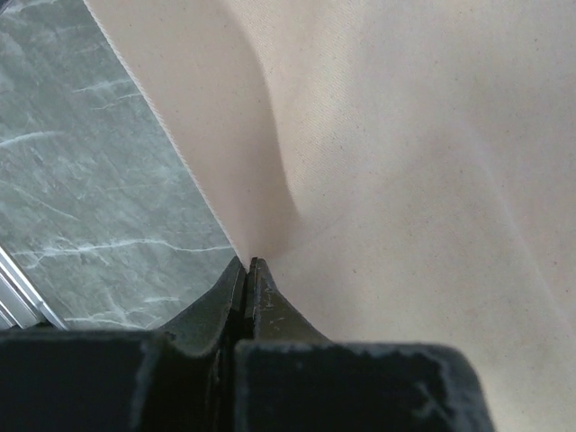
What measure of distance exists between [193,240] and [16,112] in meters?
0.135

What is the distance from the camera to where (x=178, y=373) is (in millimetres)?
41

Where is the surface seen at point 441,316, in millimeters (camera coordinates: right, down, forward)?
(82, 54, 212)

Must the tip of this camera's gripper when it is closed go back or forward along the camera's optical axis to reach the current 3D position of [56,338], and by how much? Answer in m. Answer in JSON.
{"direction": "back", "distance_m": 0.116}

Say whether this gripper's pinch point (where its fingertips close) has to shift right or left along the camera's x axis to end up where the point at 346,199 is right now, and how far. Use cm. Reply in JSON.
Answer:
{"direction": "right", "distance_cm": 4.3}

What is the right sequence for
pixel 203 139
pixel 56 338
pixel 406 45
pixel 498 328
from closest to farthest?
pixel 56 338 → pixel 406 45 → pixel 203 139 → pixel 498 328

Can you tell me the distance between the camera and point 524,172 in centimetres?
18.4

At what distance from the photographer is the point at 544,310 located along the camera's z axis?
0.204m

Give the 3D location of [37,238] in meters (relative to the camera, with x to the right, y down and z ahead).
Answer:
(-0.177, 0.016, 0.263)

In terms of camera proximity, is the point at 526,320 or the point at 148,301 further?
the point at 148,301

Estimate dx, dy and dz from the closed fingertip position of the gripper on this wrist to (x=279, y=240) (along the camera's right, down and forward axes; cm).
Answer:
(0.9, -0.5, 5.9)

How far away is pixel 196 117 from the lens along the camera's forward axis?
0.606 ft

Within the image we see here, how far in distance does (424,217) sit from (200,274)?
14.1 cm

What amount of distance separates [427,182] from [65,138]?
209 mm

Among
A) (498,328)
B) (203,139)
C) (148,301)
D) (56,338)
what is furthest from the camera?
(148,301)

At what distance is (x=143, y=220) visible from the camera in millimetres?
241

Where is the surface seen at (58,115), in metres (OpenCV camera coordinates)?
(-0.137, -0.060, 0.224)

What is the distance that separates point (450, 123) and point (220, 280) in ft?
0.423

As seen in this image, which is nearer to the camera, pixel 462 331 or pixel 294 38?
pixel 294 38

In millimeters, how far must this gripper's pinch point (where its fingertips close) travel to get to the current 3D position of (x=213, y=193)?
60

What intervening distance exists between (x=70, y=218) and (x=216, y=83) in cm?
14.7

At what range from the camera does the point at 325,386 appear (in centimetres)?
3.1

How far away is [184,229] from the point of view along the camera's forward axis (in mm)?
238

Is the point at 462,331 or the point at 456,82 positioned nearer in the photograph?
the point at 456,82

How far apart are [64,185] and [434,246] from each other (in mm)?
225

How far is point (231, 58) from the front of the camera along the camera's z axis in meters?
0.177

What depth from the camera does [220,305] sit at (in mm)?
92
